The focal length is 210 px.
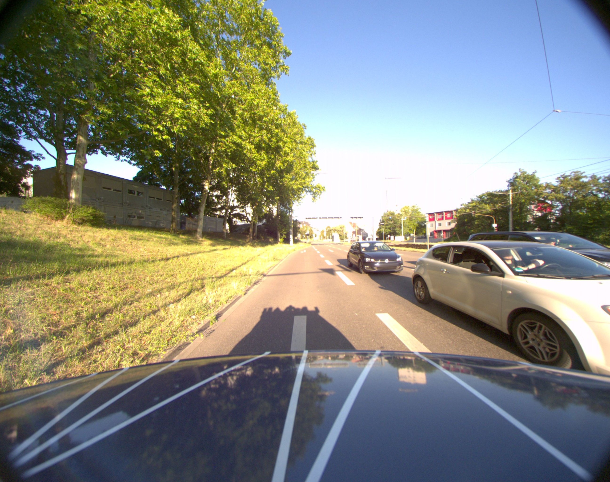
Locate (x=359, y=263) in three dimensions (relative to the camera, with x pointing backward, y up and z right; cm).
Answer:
(-961, -91, 240)

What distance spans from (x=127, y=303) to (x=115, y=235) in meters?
9.27

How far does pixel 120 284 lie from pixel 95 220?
344 inches

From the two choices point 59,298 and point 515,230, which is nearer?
point 59,298

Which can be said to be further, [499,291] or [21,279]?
[21,279]

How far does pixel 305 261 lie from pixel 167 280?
10.6 m

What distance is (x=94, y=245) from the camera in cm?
895

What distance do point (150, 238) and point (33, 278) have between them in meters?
9.45

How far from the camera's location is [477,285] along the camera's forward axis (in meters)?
3.27

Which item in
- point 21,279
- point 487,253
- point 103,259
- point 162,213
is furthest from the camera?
point 162,213

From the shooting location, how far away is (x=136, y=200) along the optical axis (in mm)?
26349

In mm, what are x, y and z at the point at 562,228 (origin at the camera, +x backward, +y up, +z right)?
(-38119, 2694, 45618)

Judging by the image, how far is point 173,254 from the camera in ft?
38.3

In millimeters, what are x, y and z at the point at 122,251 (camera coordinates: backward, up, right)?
(-9547, -383, -8195)

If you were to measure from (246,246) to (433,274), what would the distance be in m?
23.9

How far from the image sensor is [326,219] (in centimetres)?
4200

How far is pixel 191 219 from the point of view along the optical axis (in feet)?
108

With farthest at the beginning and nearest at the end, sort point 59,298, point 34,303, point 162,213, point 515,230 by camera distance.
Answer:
1. point 515,230
2. point 162,213
3. point 59,298
4. point 34,303

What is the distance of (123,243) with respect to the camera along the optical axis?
36.1ft

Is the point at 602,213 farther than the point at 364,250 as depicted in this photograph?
Yes

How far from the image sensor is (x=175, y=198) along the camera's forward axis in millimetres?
26613

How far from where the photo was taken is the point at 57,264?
6.11 metres

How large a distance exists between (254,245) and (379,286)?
925 inches
